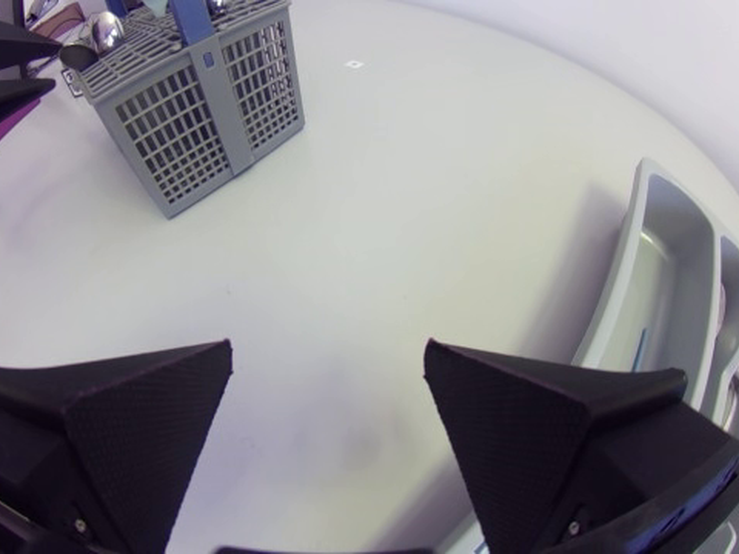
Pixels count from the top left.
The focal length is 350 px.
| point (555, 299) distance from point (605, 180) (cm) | 15.1 |
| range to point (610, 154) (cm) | 28.0 |
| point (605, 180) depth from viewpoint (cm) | 26.1 |
